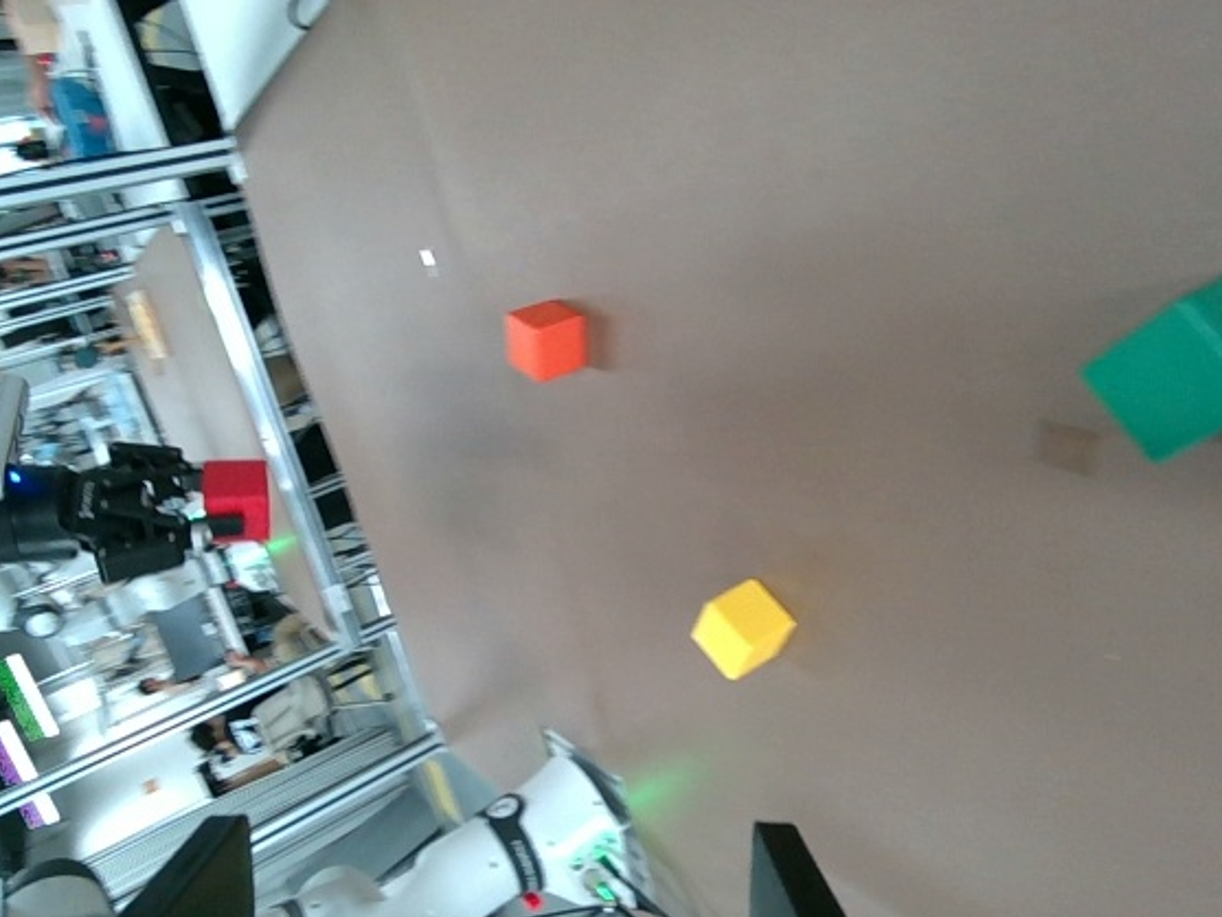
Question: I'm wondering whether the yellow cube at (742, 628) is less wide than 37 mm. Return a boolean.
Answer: False

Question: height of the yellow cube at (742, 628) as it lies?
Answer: Approx. 51 mm.

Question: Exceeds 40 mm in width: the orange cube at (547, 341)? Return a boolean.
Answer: True

